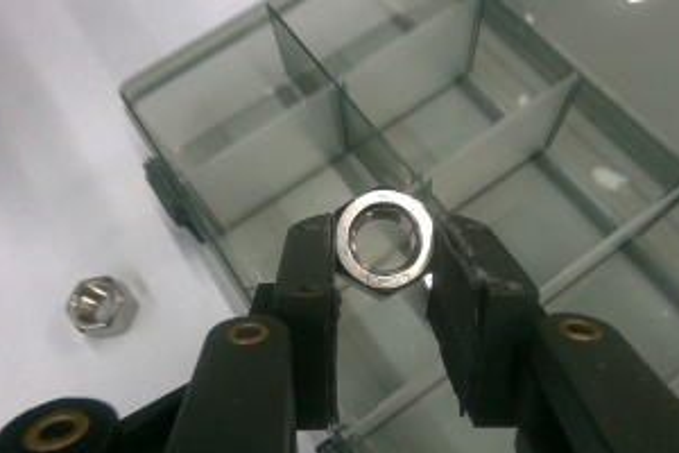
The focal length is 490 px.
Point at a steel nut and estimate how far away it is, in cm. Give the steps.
Position in the image: (102, 304)
Opposite edges: (71, 295), (132, 319)
Size in pixels = √((132 - 71)² + (319 - 295)²) = 66 px
Actual size ≈ 2.4 cm
Depth = focal length · actual size / size in pixels = 490 · 2.4 / 66 = 17.8 cm
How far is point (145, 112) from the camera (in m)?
0.186
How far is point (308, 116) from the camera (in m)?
0.173
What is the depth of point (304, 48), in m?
0.176
